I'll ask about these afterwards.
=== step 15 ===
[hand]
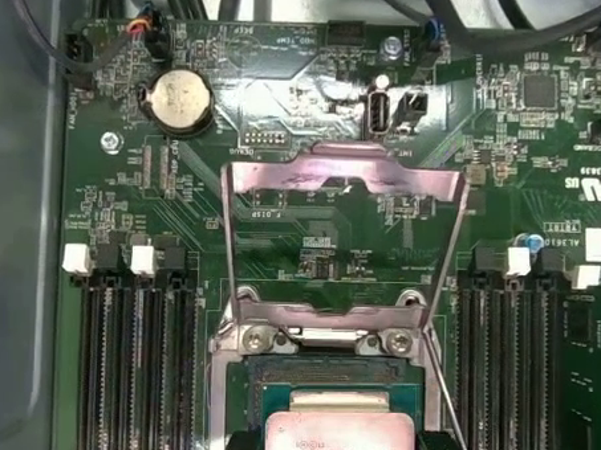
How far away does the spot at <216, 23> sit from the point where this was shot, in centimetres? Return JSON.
{"value_cm": 18.6}

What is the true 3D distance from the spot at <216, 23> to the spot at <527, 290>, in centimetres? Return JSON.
{"value_cm": 14.0}

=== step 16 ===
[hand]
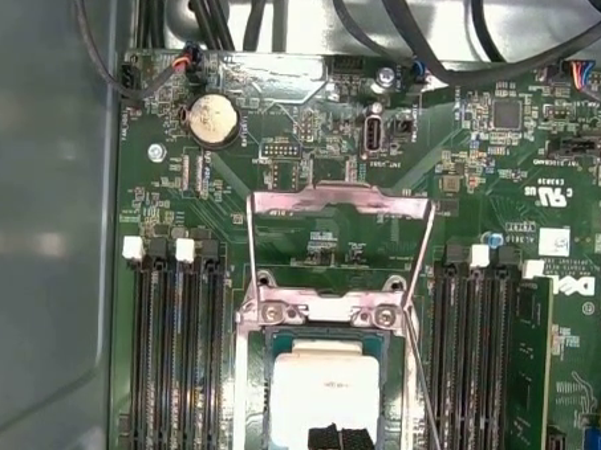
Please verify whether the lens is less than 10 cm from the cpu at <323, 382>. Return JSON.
{"value": false}

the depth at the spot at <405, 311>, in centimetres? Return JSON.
{"value_cm": 21.6}

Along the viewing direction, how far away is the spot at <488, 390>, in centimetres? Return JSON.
{"value_cm": 21.6}

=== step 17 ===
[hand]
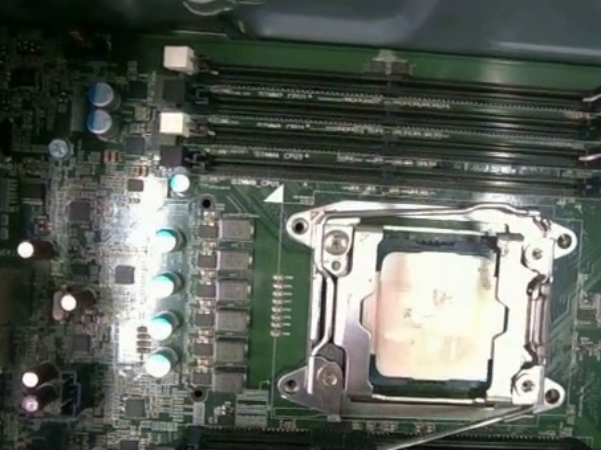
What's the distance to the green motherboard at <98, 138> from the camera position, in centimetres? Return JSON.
{"value_cm": 18.2}

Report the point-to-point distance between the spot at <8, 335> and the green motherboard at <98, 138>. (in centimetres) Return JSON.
{"value_cm": 7.4}

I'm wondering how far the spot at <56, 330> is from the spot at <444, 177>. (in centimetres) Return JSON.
{"value_cm": 14.6}

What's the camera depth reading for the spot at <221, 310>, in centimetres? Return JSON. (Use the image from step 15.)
{"value_cm": 17.6}

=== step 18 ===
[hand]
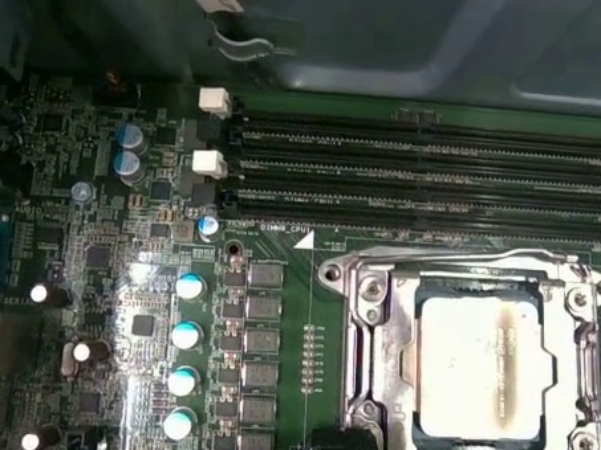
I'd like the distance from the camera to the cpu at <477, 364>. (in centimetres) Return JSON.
{"value_cm": 16.3}

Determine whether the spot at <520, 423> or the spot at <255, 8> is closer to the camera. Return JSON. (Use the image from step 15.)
{"value": "spot at <520, 423>"}

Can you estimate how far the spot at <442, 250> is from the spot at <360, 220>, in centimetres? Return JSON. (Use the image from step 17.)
{"value_cm": 3.0}

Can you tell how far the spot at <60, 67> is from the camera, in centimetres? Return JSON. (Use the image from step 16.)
{"value_cm": 17.7}

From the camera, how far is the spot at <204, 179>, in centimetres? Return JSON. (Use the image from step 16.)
{"value_cm": 22.3}

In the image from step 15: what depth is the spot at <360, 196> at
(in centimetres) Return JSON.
{"value_cm": 18.0}

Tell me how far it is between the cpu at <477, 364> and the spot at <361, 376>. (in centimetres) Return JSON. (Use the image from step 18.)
{"value_cm": 3.7}

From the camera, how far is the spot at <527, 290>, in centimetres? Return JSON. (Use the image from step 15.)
{"value_cm": 17.0}

